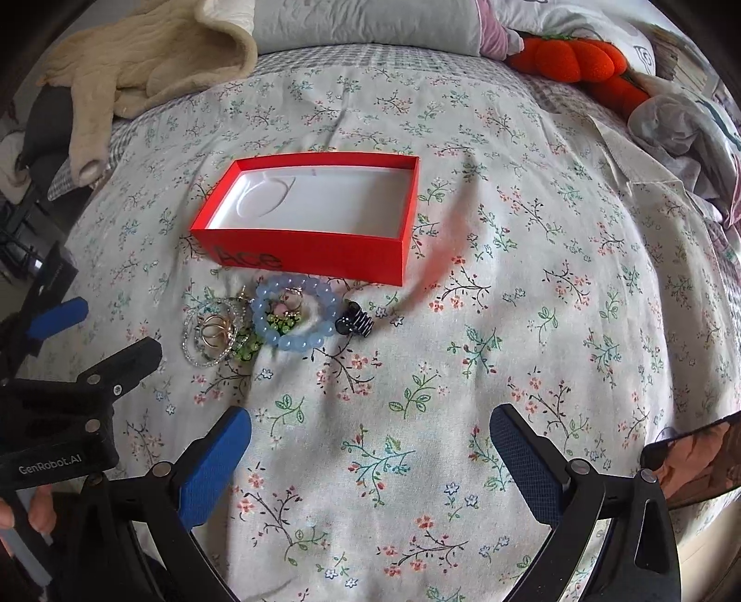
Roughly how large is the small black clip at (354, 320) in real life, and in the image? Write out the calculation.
Real span ≈ 2.3 cm
Edges: (342, 314), (371, 330)
Span in pixels = √((371 - 342)² + (330 - 314)²) = 33 px
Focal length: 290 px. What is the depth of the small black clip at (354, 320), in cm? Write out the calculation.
Depth = focal length × real span / span in pixels = 290 × 2.3 / 33 = 20.2 cm
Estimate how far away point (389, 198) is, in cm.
20.1
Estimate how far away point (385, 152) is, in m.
0.279
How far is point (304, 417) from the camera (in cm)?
18.3
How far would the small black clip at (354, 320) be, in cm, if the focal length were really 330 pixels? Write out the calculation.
Depth = focal length × real span / span in pixels = 330 × 2.3 / 33 = 23.0 cm
